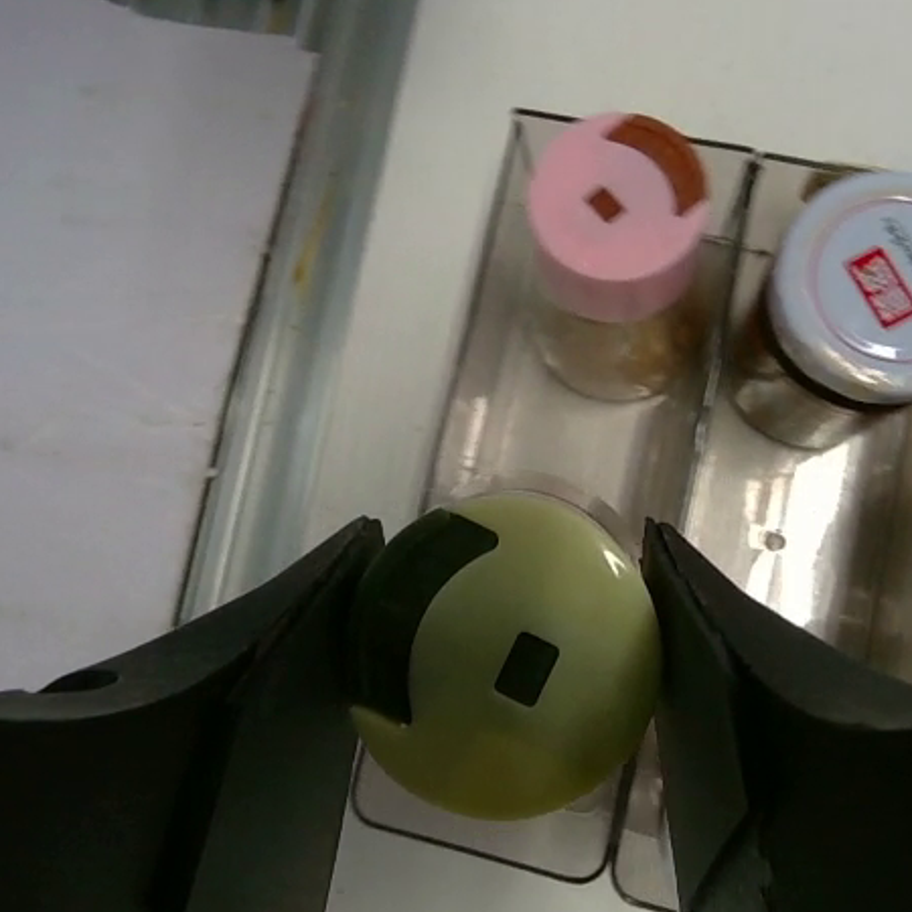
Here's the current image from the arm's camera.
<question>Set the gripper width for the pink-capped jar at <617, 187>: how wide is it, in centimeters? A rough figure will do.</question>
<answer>Somewhere near 4 cm.</answer>
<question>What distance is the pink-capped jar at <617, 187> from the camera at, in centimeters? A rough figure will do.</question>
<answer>Approximately 20 cm.</answer>
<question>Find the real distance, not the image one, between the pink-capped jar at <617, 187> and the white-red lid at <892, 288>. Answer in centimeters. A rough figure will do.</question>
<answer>~8 cm</answer>
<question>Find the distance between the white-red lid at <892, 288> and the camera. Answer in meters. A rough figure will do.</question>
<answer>About 0.20 m from the camera.</answer>
